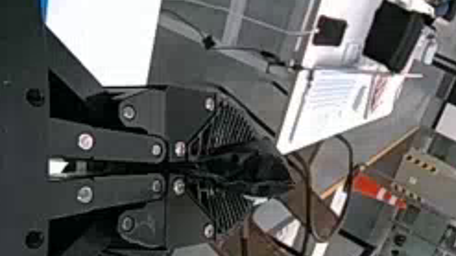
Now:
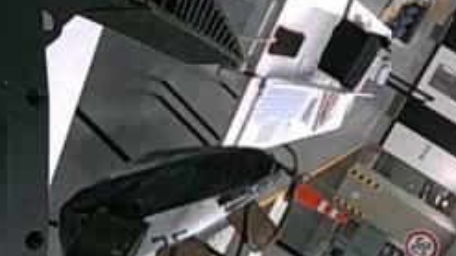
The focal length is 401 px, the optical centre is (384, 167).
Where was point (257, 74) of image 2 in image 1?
[304, 67]
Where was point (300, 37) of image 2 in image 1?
[342, 25]
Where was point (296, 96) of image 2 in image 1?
[344, 85]
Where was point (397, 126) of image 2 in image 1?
[449, 106]
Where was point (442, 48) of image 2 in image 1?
out of view
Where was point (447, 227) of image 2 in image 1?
out of view
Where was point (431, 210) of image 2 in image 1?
out of view
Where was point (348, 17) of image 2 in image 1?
out of view
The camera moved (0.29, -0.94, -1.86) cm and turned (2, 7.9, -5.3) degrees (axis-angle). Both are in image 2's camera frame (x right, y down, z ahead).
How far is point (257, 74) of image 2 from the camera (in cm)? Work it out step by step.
Same point in image 1: (304, 67)
Lens distortion: small
Without the rotation = (304, 67) rotated by (-2, -7.9, 5.3) degrees = (255, 69)
Parallax in y = 69 - 74 = -5 px, too small to triangulate
Depth ≈ 106.3 cm
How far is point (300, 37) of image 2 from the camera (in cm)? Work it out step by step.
Same point in image 1: (342, 25)
Lens distortion: small
Without the rotation = (342, 25) rotated by (-2, -7.9, 5.3) degrees = (299, 32)
Parallax in y = 32 - 37 = -5 px, too small to triangulate
Depth ≈ 118.1 cm
